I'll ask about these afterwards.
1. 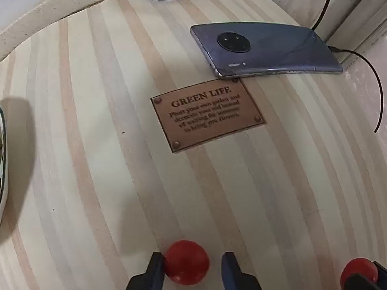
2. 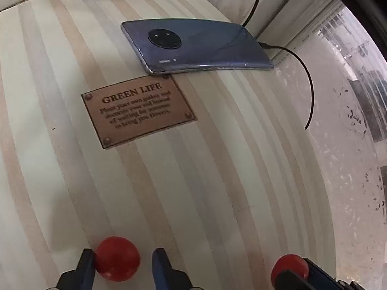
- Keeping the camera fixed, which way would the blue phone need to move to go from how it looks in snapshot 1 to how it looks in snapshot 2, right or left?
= left
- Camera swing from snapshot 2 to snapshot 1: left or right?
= left
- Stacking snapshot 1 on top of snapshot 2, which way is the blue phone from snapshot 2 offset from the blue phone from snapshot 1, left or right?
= left
